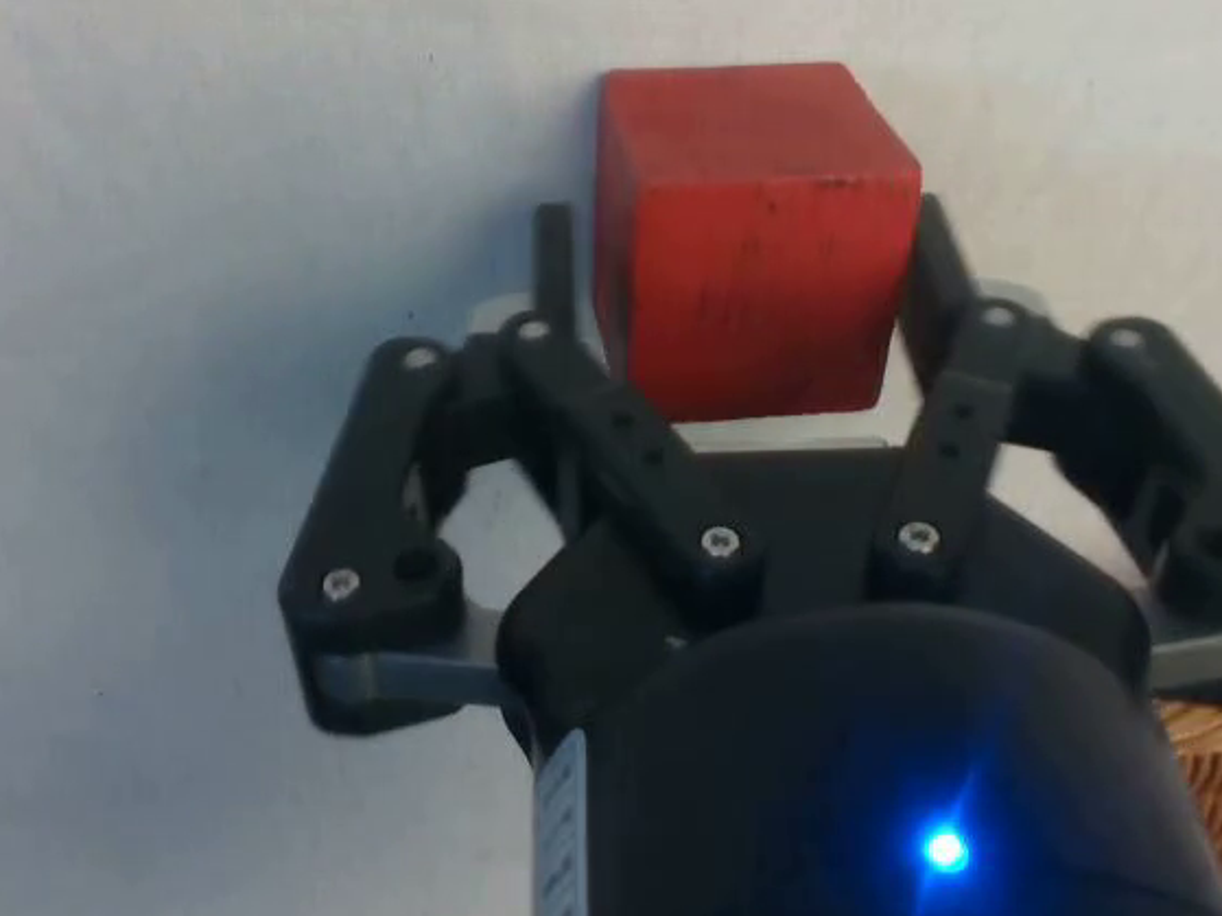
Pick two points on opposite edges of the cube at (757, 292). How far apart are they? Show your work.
Actual size ≈ 6.7 cm
Opposite edges: (757, 66), (757, 416)
Apparent size = 416 - 66 = 350 px
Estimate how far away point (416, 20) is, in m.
0.247
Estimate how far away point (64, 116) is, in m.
0.251
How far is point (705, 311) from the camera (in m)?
0.222
